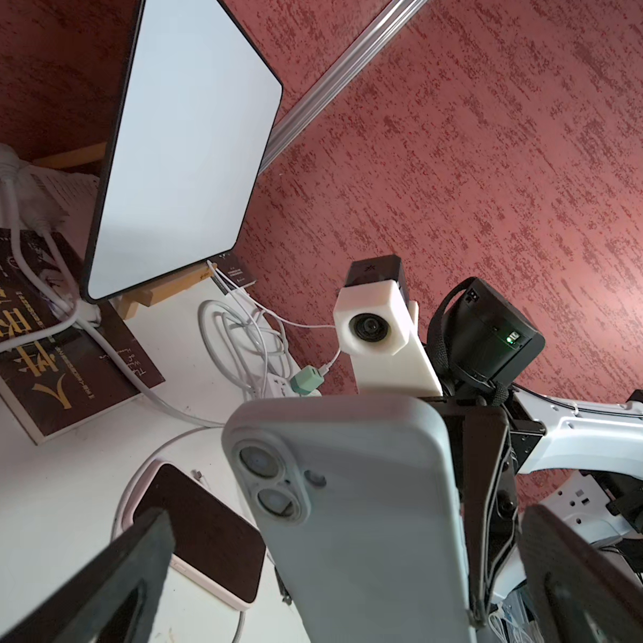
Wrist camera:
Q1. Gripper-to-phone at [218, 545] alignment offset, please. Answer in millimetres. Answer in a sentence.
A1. The gripper is lined up with the phone at [218, 545] once it moves 126 mm left and 262 mm down.

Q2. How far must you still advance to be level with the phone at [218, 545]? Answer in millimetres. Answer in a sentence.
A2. Along the tool axis, the phone at [218, 545] sits beyond the tool tip by 163 mm.

